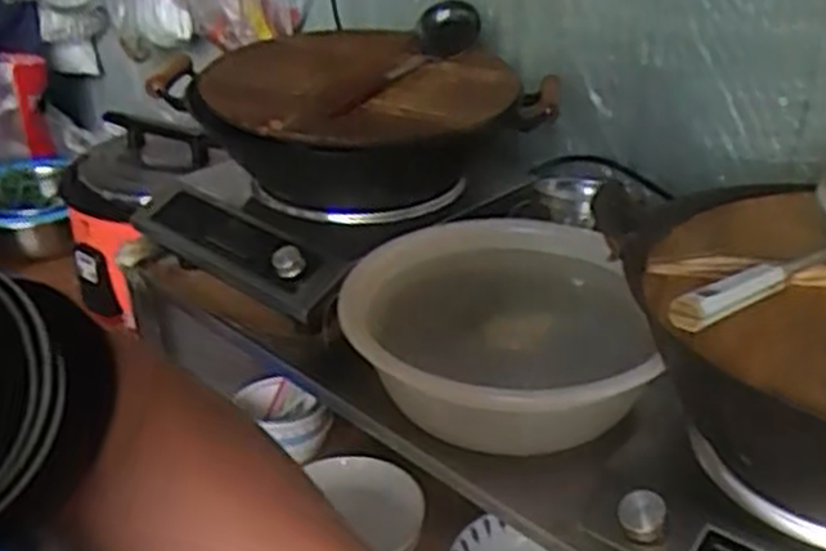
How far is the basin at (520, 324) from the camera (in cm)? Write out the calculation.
Edge pixels: (341, 332), (650, 332)
Real size ≈ 31.6 cm
Size in pixels = 650 − 341 = 309 px
Focal length ≈ 940 px
Distance from the camera = focal length × real size ÷ size in pixels = 940 × 31.6 ÷ 309 = 96.1 cm
